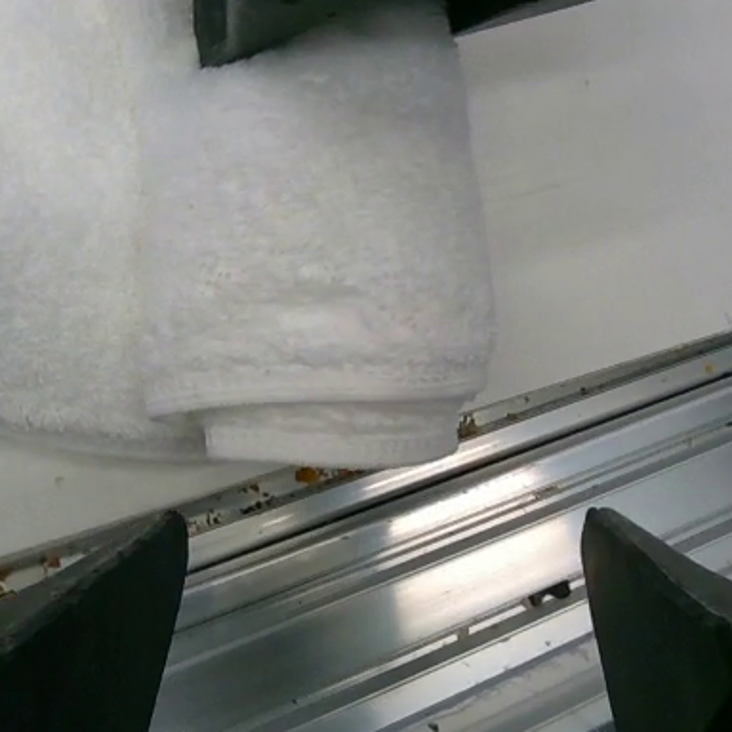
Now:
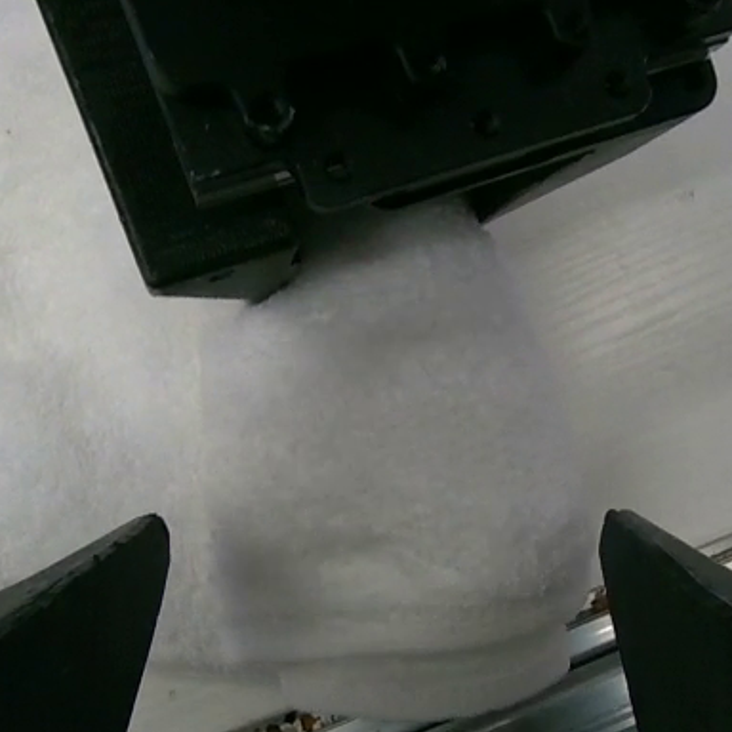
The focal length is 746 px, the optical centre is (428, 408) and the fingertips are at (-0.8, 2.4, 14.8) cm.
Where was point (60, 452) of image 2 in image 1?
out of view
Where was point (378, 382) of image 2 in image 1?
[363, 147]
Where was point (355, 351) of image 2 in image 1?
[345, 116]
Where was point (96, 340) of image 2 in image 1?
out of view
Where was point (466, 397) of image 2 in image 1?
[433, 179]
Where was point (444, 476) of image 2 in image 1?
[412, 242]
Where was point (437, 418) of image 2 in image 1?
[410, 191]
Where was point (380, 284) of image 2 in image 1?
[376, 60]
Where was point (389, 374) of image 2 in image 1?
[374, 143]
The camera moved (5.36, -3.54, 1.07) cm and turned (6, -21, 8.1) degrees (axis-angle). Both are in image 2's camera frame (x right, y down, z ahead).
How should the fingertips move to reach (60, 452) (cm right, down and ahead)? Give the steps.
Match in image 1: out of view, so can't triangulate
Estimated depth ~ 21.9 cm
Right of the camera = (x - centre x) * depth / focal length = (60 - 428) * 21.9 / 746 = -10.8 cm
Down from the camera = (y - centre y) * depth / focal length = (452 - 408) * 21.9 / 746 = 1.3 cm
Offset = (right, down, depth) - fingertips = (-10.8, 1.3, 21.9) - (-0.8, 2.4, 14.8) = (-10.0, -1.1, 7.1) cm
Between the fingers? no
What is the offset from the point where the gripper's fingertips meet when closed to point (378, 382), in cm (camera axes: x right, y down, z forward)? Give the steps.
Match in image 1: (363, 147)
Lens distortion: small
Without the rotation = (363, 147) rotated by (-6, 21, -8.1) degrees = (608, 219)
Disparity in x = 608 - 378 = 230 px
Pixels from centre = 608 - 428 = 180 px
Depth = (focal length * move right - pixels from centre * move ahead) / disparity = (746 * 5.36 - 180 * 1.07) / 230 = (3998.56 - 192.6) / 230 = 3805.96 / 230 = 16.5 cm
Right of the camera = (x - centre x) * depth / focal length = (378 - 428) * 16.5 / 746 = -1.1 cm
Down from the camera = (y - centre y) * depth / focal length = (382 - 408) * 16.5 / 746 = -0.6 cm
Offset = (right, down, depth) - fingertips = (-1.1, -0.6, 16.5) - (-0.8, 2.4, 14.8) = (-0.3, -3.0, 1.7) cm
Between the fingers? no
